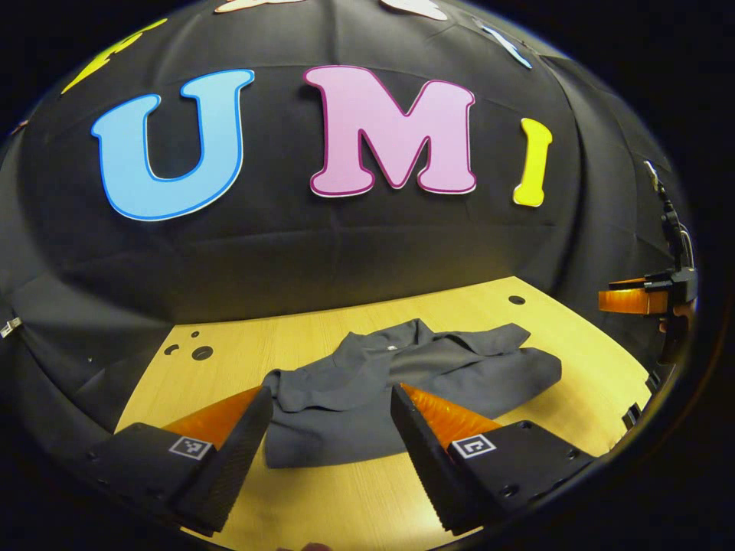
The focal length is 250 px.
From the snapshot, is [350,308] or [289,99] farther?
[350,308]

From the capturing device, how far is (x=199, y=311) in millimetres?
481

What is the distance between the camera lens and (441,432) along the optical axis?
8.7 cm

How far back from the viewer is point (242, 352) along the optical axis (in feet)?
1.45

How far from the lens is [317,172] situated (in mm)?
380

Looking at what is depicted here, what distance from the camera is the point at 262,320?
54.2 cm

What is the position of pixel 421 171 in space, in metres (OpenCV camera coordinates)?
(0.110, -0.226, 0.427)

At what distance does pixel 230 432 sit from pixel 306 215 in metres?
0.40

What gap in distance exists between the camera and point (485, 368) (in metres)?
0.37

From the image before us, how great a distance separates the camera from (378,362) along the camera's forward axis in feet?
1.36

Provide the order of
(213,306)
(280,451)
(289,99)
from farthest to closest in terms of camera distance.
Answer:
(213,306) > (289,99) > (280,451)

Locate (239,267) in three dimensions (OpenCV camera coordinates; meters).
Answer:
(-0.254, -0.020, 0.440)

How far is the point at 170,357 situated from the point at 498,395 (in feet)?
2.18

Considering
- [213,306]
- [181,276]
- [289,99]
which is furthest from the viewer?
[213,306]

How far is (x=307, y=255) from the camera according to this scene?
47.1 centimetres

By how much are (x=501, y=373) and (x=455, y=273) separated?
329 millimetres

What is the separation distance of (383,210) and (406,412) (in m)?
0.41

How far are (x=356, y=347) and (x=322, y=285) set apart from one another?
0.574 ft

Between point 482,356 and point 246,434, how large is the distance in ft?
1.41

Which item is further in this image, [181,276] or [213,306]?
[213,306]

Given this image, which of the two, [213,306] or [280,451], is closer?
[280,451]

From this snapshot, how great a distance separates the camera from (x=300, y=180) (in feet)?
1.24

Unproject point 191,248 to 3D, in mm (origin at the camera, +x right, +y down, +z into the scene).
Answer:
(-330, -62, 374)
